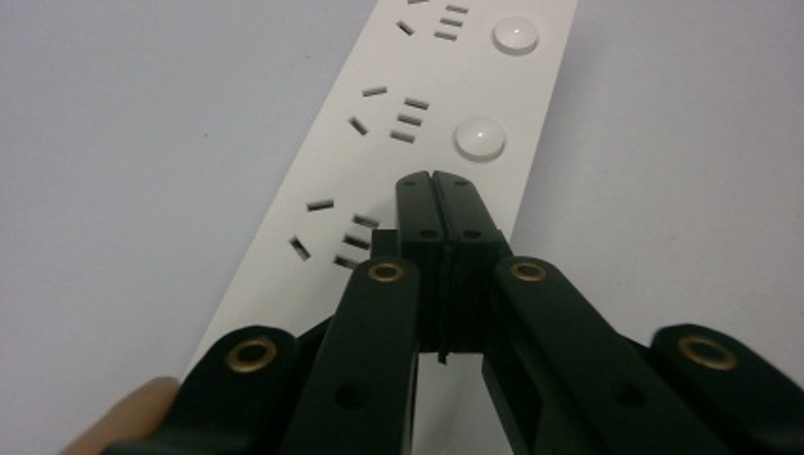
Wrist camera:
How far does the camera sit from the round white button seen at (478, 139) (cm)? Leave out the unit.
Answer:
12.1
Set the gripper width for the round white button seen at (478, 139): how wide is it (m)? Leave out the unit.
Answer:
0.014
